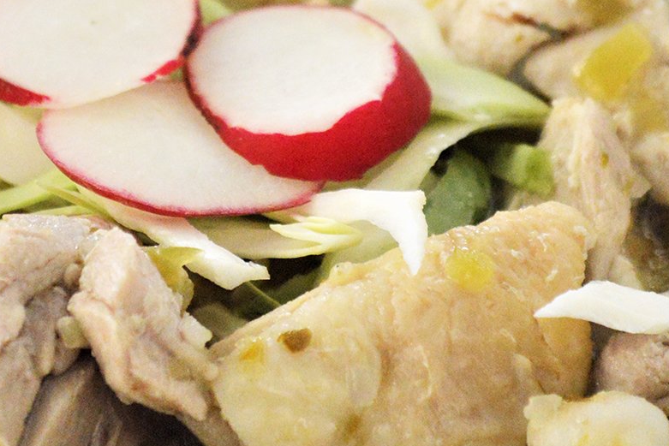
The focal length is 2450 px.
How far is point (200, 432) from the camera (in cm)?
28.0
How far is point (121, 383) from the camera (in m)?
0.27
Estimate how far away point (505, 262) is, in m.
0.29
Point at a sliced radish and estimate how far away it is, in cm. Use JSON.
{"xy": [159, 156], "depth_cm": 30.9}
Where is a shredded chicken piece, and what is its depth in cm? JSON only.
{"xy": [410, 356], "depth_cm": 28.3}
